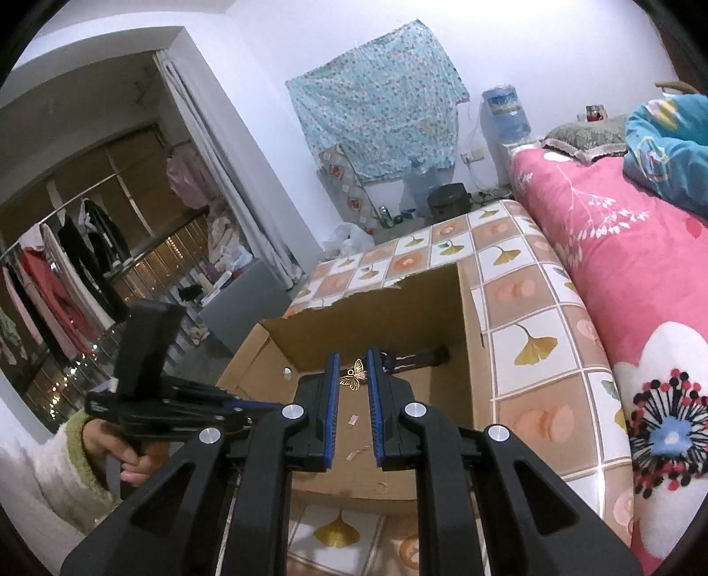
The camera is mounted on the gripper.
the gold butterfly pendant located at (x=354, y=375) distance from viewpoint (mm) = 362
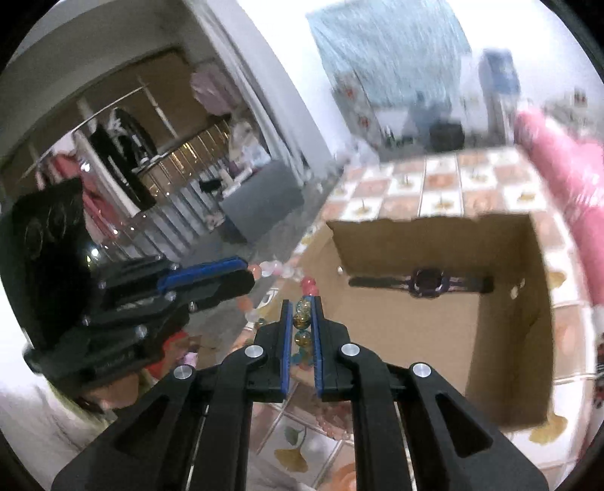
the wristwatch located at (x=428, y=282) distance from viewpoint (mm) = 287
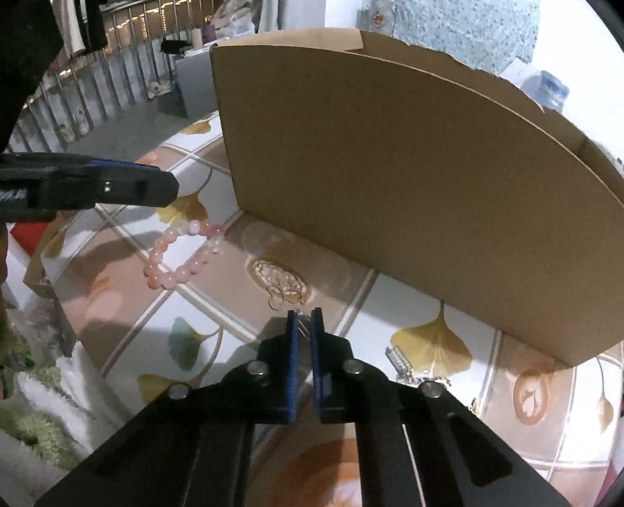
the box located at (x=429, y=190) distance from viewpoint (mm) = 90
